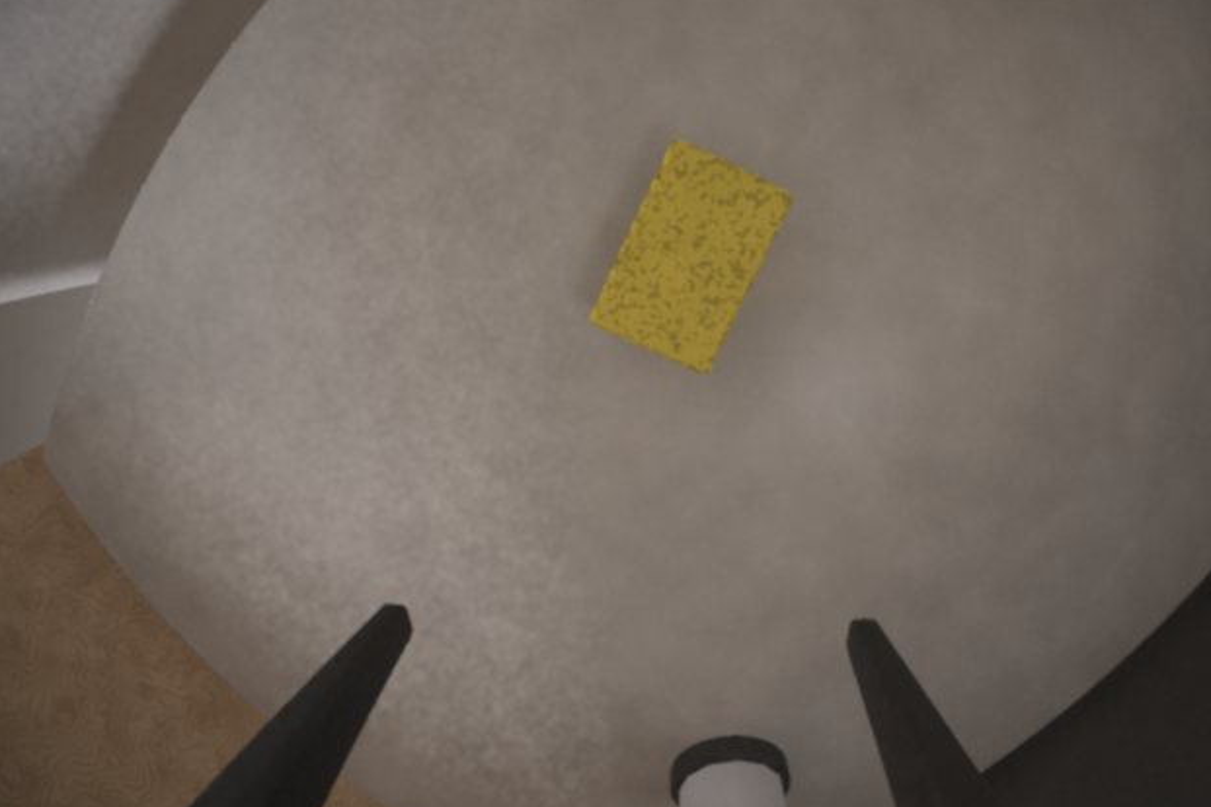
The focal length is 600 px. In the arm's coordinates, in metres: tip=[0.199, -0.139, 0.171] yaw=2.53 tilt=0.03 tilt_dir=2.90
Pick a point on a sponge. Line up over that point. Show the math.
Sponge: at (691, 256)
Going straight down, the gripper lands at: (653, 353)
Gap right in the image ~ 0.018 m
Gap up in the image ~ 0.051 m
Image right, in the arm's axes = (cos(yaw), sin(yaw)) = (cos(2.53), sin(2.53)) = (-0.819, 0.574)
Image up, in the arm's axes = (-sin(yaw), cos(yaw)) = (-0.574, -0.819)
Move = gap right * image right + gap up * image up = 0.018 * (-0.819, 0.574) + 0.051 * (-0.574, -0.819) = (-0.044, -0.031) m
Goal = tip + move = (0.199, -0.139) + (-0.044, -0.031) = (0.155, -0.170) m
Length of the move = sqrt((-0.044)**2 + (-0.031)**2) = 0.054 m
Lined up already (within 0.02 m)? 0.054 >= 0.02, so no
